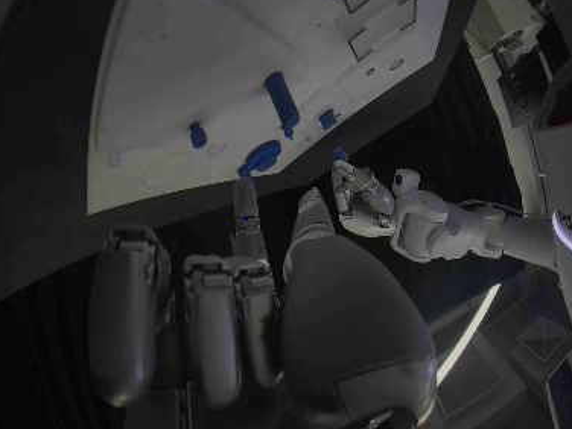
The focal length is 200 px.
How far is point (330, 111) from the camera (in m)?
0.278
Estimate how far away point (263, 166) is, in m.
0.318
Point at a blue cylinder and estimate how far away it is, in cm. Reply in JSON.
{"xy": [274, 84], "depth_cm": 14.6}
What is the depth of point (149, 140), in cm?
12.8
